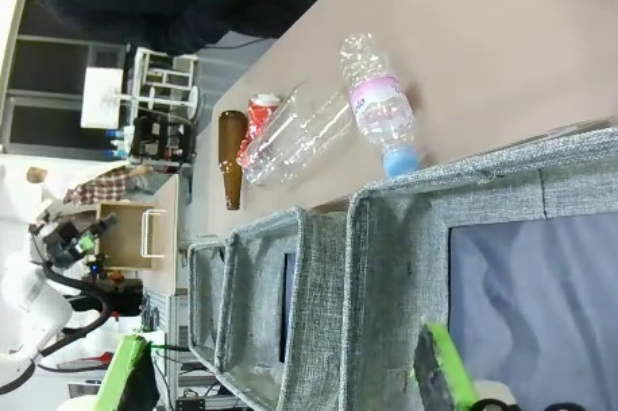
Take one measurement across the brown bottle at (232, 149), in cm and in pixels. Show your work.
Real span ≈ 19.3 cm
Edge pixels: (232, 111), (232, 209)
Span in the image = 209 − 111 = 98 px
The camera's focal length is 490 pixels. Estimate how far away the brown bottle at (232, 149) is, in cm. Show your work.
Distance from the camera = focal length × real span ÷ span in the image = 490 × 19.3 ÷ 98 = 96.5 cm
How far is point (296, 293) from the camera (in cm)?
45.9
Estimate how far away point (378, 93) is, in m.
0.449
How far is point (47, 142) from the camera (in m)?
5.358
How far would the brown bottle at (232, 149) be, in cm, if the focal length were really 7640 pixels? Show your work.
Distance from the camera = focal length × real span ÷ span in the image = 7640 × 19.3 ÷ 98 = 1504.6 cm
